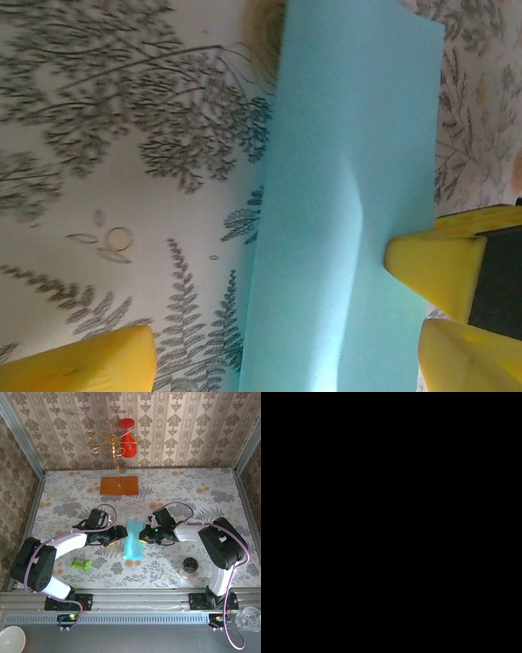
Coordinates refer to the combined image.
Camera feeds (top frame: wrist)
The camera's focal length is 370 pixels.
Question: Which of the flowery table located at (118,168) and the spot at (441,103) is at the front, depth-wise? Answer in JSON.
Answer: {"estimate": "flowery table located at (118,168)"}

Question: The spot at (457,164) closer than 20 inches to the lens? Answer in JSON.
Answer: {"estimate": true}

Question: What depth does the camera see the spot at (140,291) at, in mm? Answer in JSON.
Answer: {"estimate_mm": 116}

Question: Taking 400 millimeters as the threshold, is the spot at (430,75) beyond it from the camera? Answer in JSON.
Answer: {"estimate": false}

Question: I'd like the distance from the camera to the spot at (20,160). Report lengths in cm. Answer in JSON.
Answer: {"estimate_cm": 9.3}

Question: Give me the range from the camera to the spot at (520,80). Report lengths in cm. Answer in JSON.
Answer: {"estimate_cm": 26.1}

